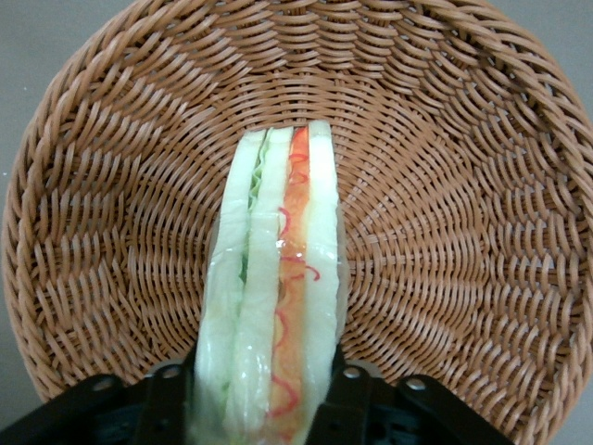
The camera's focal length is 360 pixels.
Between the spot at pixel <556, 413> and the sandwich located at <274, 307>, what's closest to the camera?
the sandwich located at <274, 307>
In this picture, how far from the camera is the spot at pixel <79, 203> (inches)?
7.3 in
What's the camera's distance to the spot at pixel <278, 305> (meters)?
0.119 m
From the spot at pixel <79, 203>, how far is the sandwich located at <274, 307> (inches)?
5.2 in
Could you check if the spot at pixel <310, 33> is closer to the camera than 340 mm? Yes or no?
yes
